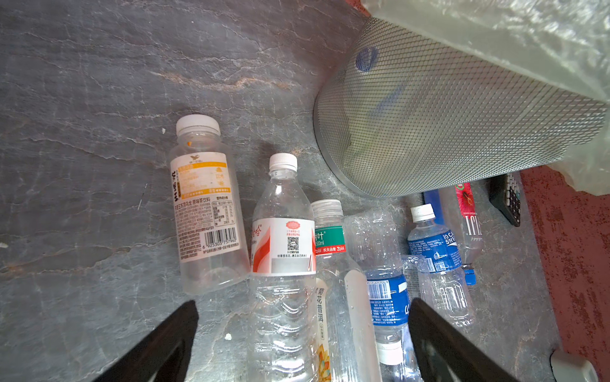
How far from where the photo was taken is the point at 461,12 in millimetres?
105

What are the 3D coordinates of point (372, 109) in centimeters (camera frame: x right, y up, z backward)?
(7.9, 8.6, -24.3)

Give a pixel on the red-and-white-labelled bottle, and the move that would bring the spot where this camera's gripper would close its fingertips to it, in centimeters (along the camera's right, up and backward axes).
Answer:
(284, 251), offset (-1.6, -0.3, -10.1)

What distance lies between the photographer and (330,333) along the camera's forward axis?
20.6 cm

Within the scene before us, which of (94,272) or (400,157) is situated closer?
(94,272)

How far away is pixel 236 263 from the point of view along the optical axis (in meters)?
0.183

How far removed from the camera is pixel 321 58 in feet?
1.205

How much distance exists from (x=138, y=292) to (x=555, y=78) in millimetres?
319

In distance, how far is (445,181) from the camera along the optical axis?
0.784 feet

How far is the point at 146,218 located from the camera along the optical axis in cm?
20.5

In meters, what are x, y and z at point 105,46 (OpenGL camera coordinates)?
(-0.207, 0.140, -0.224)

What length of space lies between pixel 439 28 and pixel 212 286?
219mm

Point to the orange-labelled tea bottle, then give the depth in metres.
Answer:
(205, 204), 0.179 metres

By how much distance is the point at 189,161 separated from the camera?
184 millimetres

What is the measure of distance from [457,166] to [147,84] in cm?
33.4

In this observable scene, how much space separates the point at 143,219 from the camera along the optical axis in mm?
204

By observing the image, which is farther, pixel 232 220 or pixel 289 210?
pixel 289 210

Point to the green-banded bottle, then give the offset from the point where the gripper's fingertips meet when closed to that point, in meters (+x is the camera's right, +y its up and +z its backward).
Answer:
(328, 238), offset (0.029, -0.001, -0.145)

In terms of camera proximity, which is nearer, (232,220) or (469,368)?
(469,368)

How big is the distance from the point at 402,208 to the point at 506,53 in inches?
11.38
